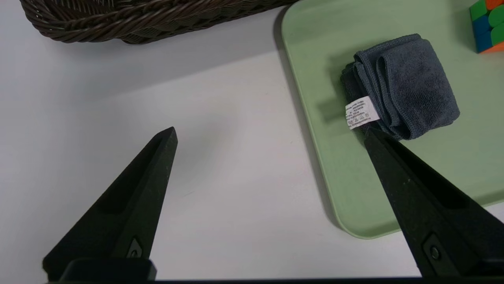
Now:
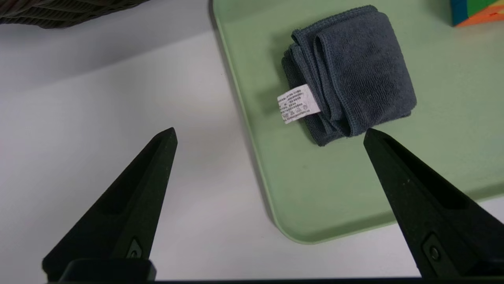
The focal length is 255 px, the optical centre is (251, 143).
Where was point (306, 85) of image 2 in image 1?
[368, 96]
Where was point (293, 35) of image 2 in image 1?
[356, 55]
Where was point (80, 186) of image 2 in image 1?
hidden
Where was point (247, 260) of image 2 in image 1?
[308, 257]
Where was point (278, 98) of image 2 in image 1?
[346, 107]
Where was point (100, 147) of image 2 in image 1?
hidden
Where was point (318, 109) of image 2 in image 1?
[377, 117]
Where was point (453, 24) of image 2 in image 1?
[477, 51]
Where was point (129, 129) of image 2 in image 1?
[199, 134]
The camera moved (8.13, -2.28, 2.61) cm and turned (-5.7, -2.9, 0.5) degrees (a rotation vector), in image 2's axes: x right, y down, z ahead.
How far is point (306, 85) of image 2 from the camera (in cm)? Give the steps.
In image 1: (368, 96)
Lens distortion: small
Without the rotation = (368, 96) rotated by (5.7, 2.9, -0.5) degrees = (387, 66)
Parallax in x = 387 - 306 = 81 px
Pixels from centre = 387 - 251 = 136 px
Depth = (focal length * move right - pixels from centre * move ahead) / parallax = (255 * 8.13 - 136 * 2.61) / 81 = (2073.15 - 354.96) / 81 = 1718.19 / 81 = 21.2 cm
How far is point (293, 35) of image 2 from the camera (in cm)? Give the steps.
In image 1: (356, 55)
Lens distortion: small
Without the rotation = (356, 55) rotated by (5.7, 2.9, -0.5) degrees = (375, 22)
Parallax in x = 375 - 293 = 82 px
Pixels from centre = 375 - 251 = 124 px
Depth = (focal length * move right - pixels from centre * move ahead) / parallax = (255 * 8.13 - 124 * 2.61) / 82 = (2073.15 - 323.64) / 82 = 1749.51 / 82 = 21.3 cm
